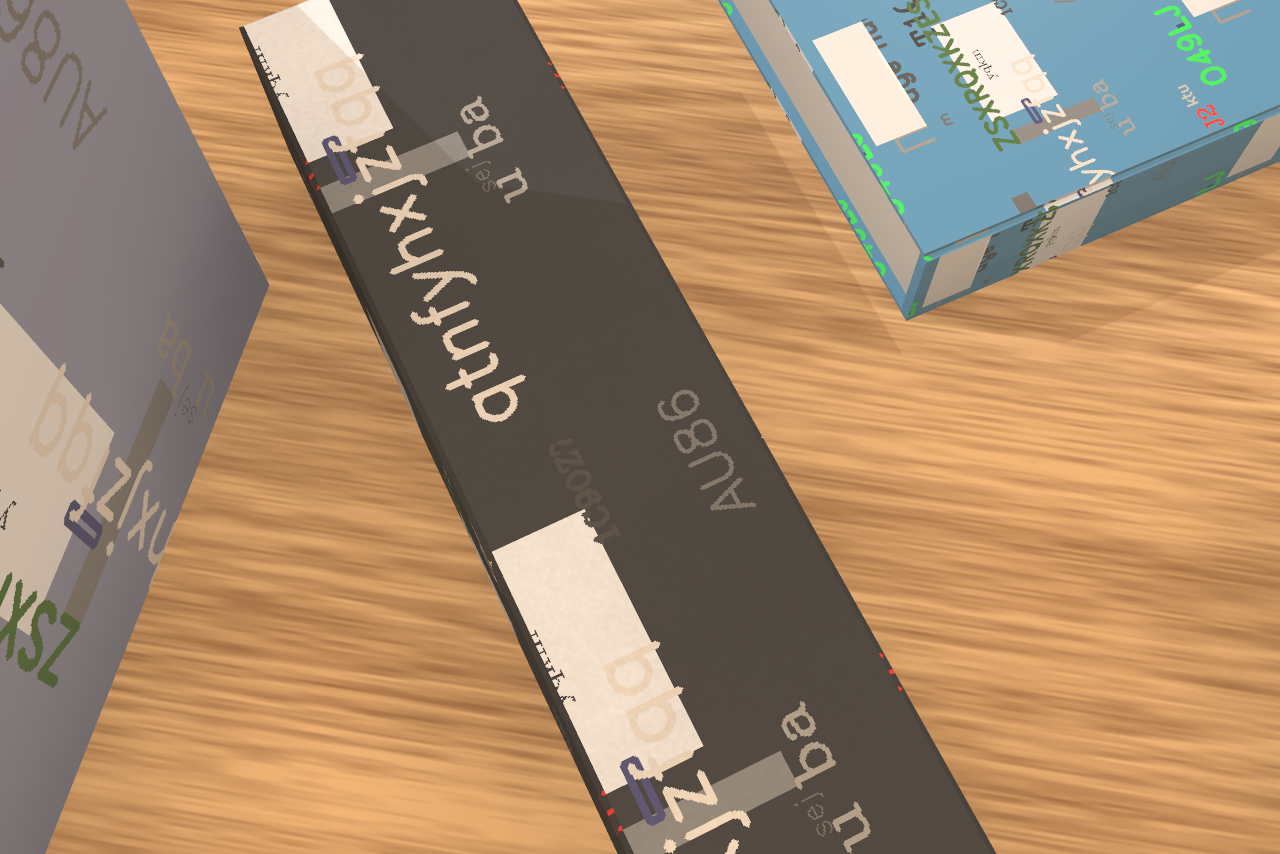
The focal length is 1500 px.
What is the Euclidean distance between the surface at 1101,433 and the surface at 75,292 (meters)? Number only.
0.157
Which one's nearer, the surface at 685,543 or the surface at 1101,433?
surface at 685,543
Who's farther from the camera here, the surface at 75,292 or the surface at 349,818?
surface at 349,818
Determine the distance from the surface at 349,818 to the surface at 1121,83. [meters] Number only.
0.167
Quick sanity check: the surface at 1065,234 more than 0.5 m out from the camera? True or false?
False.
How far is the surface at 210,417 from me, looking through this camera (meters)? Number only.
0.243
